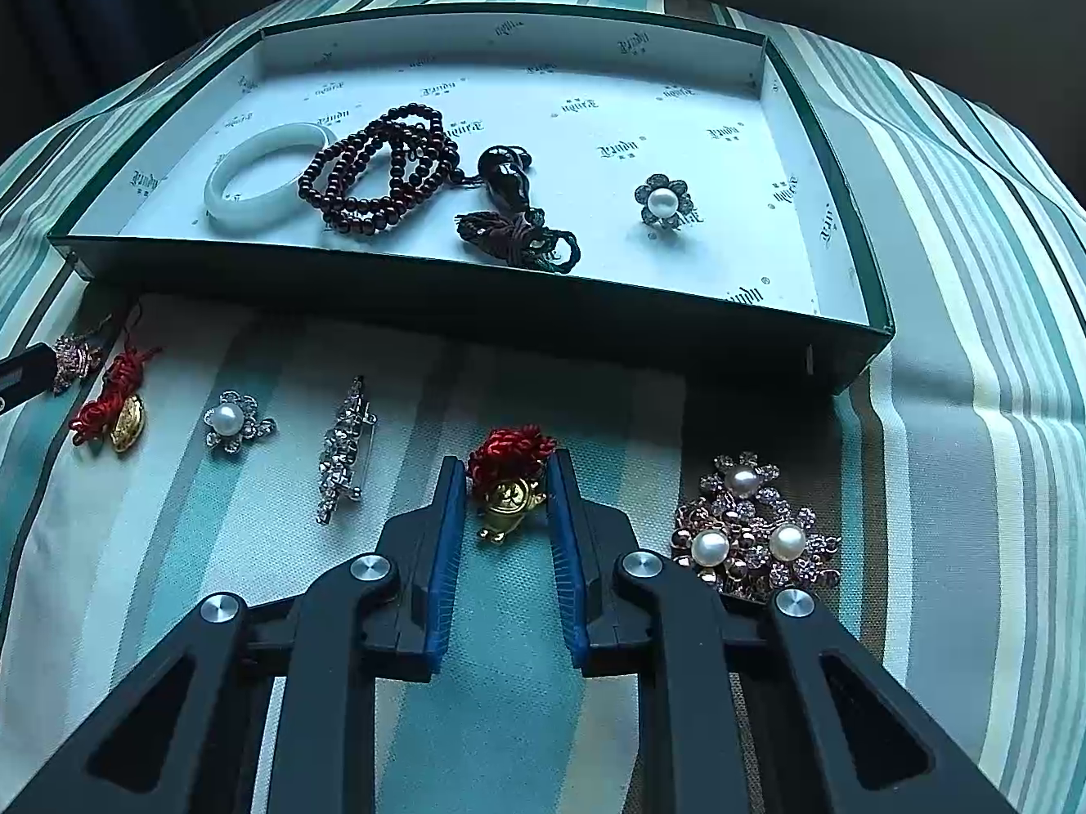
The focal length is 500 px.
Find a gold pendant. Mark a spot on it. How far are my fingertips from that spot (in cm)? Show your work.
Where the fingertips would meet: at (510, 485), depth ≈ 12.9 cm
Gold pendant: at (511, 498), depth ≈ 12.1 cm
Ahead = object depth - fingertip depth = 12.1 - 12.9 = -0.8 cm
Right of the fingertips ≈ 0.0 cm
Down from the fingertips ≈ 0.1 cm
Total distance = √(ahead² + right² + down²) = √((-0.8)² + 0.0² + 0.1²) = 0.8 cm
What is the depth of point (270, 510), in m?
0.126
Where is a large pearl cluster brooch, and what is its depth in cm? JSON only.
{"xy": [738, 535], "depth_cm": 10.7}
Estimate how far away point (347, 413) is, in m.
0.133
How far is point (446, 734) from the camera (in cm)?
9.2
